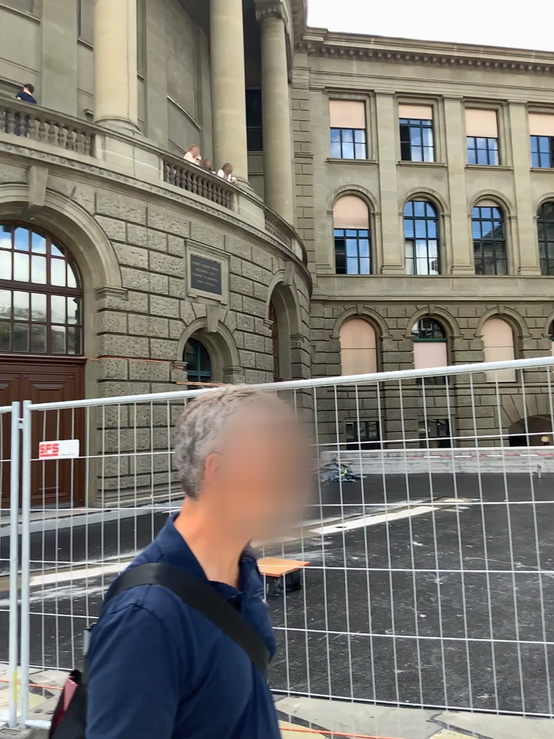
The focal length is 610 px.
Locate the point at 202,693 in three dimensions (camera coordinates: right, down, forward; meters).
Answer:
(-0.12, 0.53, 0.99)

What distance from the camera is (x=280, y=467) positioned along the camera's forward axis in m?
1.13

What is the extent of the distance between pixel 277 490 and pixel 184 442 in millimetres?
189

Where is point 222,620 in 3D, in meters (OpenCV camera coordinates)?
(-0.10, 0.46, 1.11)

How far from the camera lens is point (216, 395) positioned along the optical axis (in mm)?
1119

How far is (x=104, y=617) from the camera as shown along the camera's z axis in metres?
0.94

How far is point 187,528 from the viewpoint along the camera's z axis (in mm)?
1092

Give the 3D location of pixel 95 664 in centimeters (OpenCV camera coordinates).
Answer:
(-27, 44, 91)

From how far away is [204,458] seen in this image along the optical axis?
1.08 m

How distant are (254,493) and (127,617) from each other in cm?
29

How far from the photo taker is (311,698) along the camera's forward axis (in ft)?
12.7

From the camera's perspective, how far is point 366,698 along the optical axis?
3748 millimetres

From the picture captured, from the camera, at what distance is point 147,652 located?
915mm

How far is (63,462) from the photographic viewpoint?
3531 millimetres
